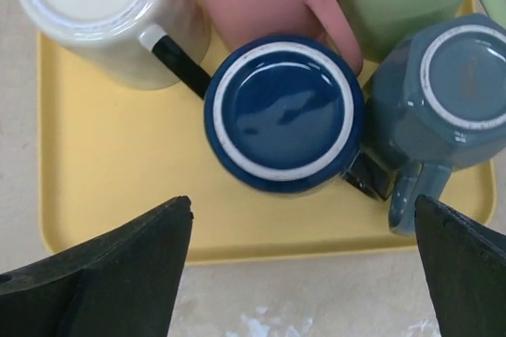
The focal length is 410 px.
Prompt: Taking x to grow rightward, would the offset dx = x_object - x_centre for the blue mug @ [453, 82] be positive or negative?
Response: positive

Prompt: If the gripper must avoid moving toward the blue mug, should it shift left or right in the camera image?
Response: left

